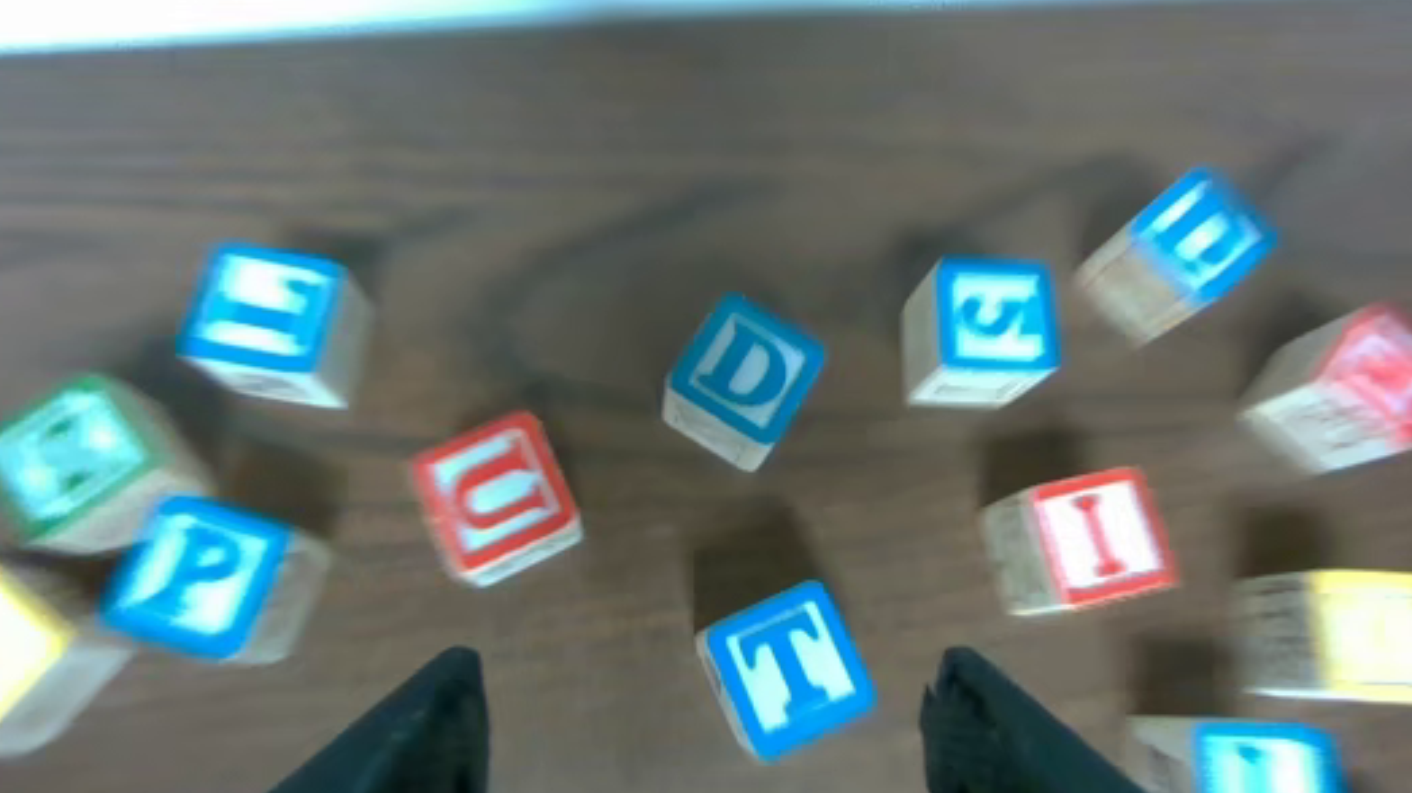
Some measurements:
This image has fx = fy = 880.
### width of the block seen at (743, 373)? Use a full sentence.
The span of the block seen at (743, 373) from edge to edge is 3.0 centimeters.

